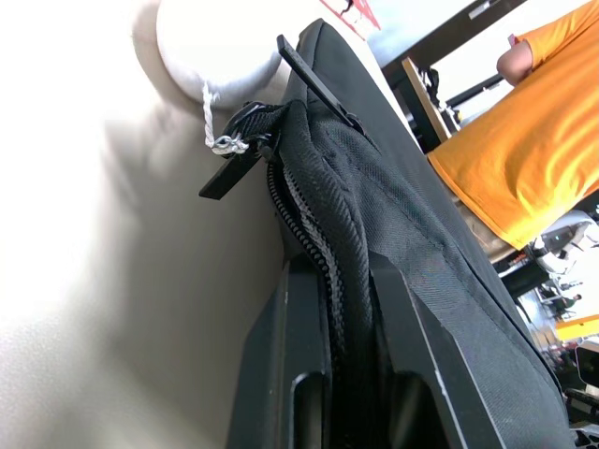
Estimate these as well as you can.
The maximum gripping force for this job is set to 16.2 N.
**Would the surface at <133, 194> be more than 17 cm from the camera in this shot?**
No.

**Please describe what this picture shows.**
A gripper is positioned at the zippered edge of a dark fabric bag or case on a pale surface, with a round white object attached near the zipper and a person in the background.

**Tell me the distance from the camera to the surface at <558, 36>. In cm, please. Leave out the unit.**
87.9

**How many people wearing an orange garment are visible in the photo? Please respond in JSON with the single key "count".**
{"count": 1}

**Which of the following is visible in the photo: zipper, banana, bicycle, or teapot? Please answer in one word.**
Zipper

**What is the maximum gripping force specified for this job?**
The maximum gripping force is 16.2 N.

